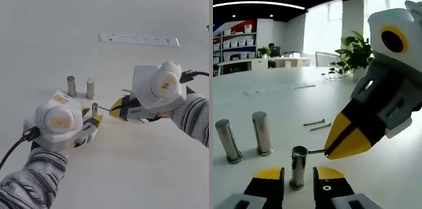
Of the surface at <366, 51> and the spare cotter pins @ <313, 123>, the lower depth value goes to the spare cotter pins @ <313, 123>.
Of the surface at <284, 41> and the surface at <299, 131>, the lower depth value goes to the surface at <299, 131>.
Of the surface at <389, 134> and the surface at <251, 73>, the lower depth value goes to the surface at <389, 134>.
Of the surface at <267, 93> and the surface at <332, 59>, the lower depth value goes to the surface at <267, 93>.
The distance separating the spare cotter pins @ <313, 123> and the surface at <389, 134> is roughly 173 millimeters.
Going straight from the surface at <251, 73> to the surface at <332, 59> covers 1329 millimeters.
